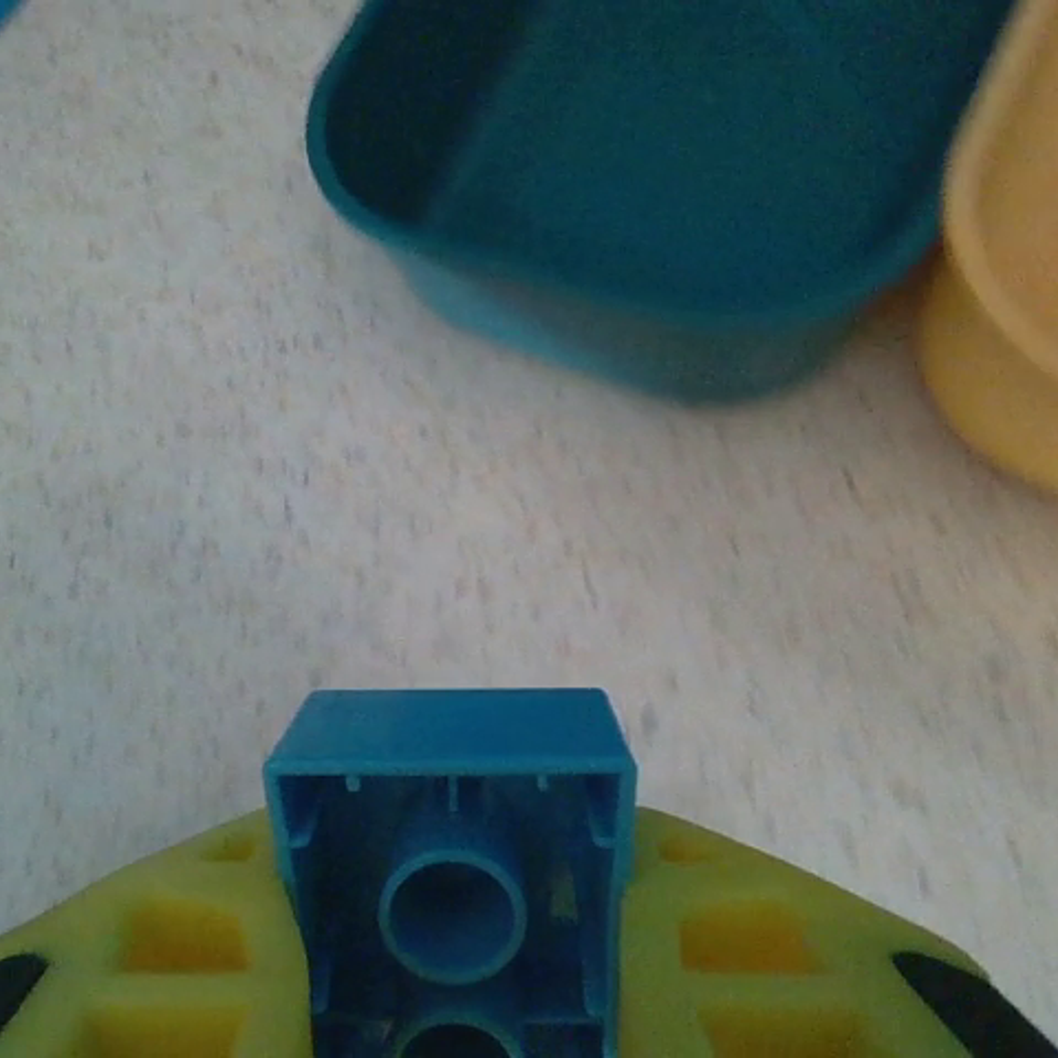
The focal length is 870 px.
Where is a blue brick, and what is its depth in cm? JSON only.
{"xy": [452, 825], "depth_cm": 7.1}
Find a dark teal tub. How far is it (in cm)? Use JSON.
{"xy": [662, 197], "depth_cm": 27.1}
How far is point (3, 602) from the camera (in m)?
0.286
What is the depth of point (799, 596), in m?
0.227
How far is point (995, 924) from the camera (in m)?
0.194
